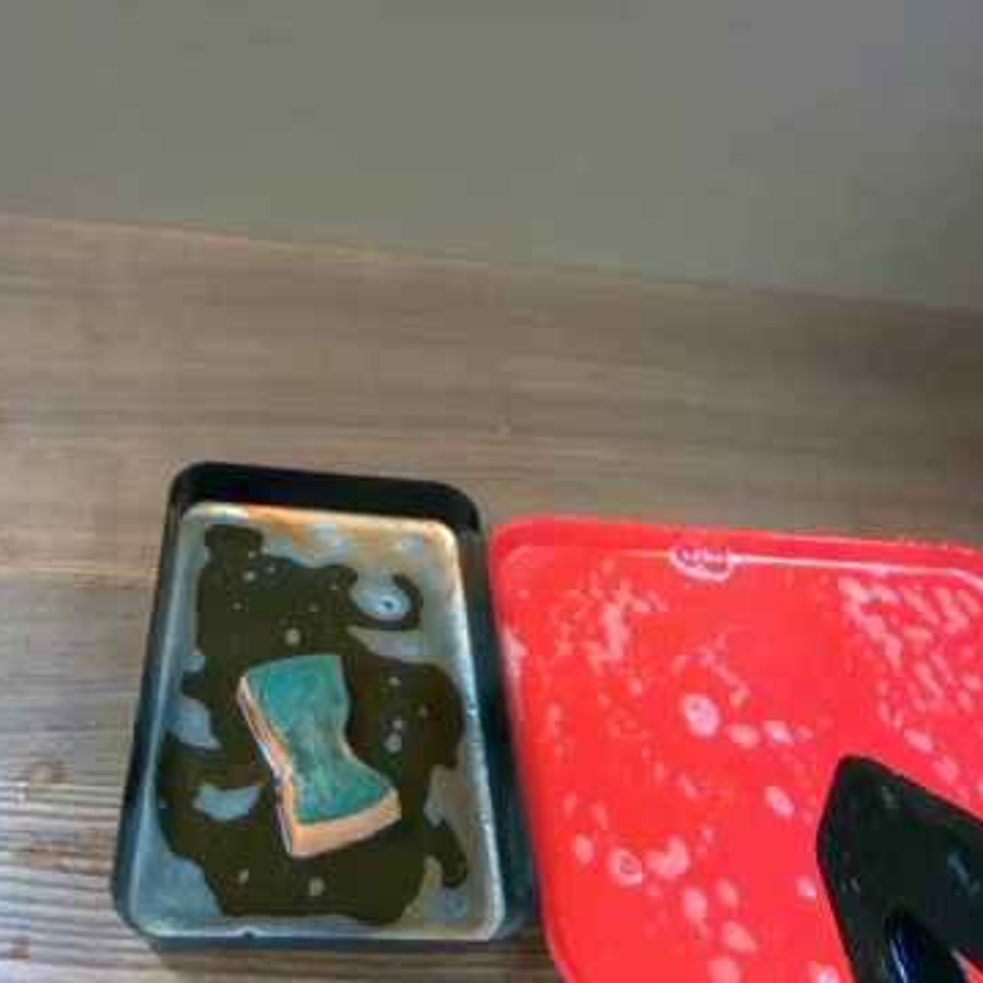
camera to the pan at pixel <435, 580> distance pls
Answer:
about 54.2 centimetres
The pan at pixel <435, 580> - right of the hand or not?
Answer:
yes
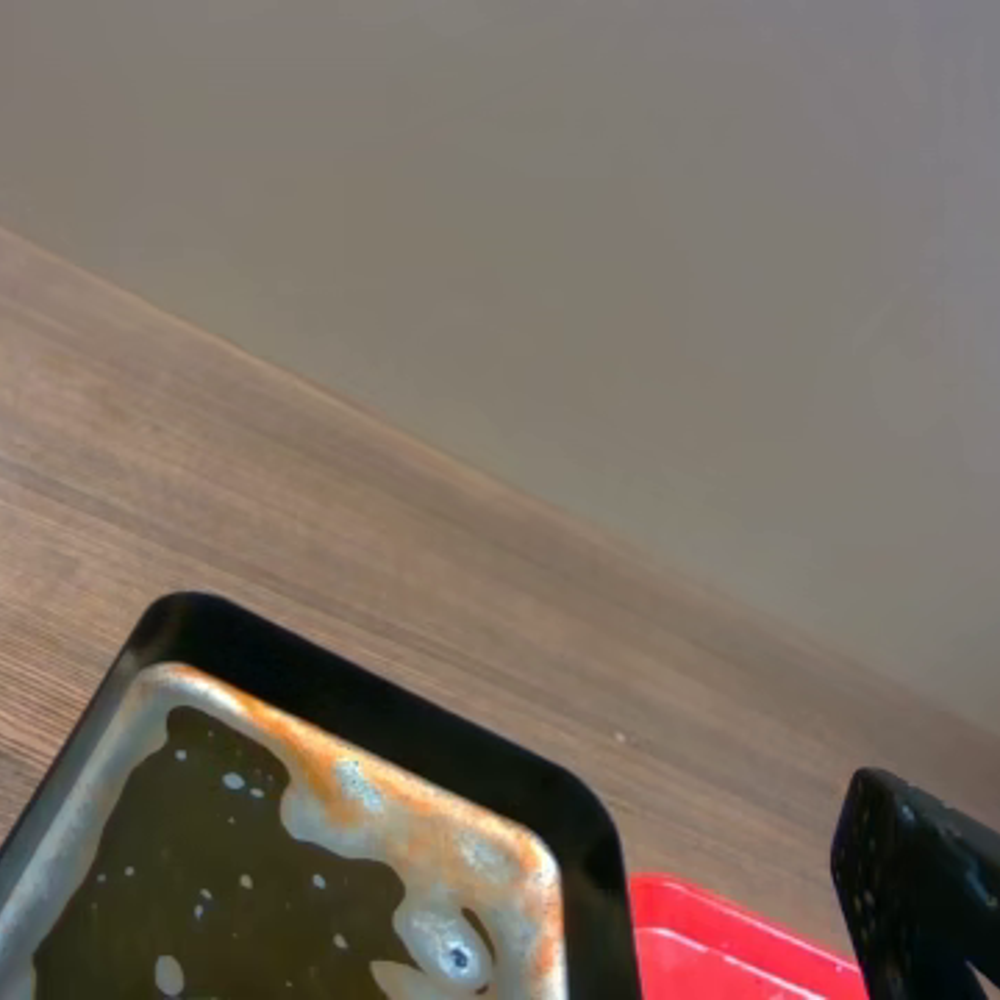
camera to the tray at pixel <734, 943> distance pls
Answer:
about 35.9 centimetres
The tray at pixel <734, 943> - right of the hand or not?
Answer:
yes
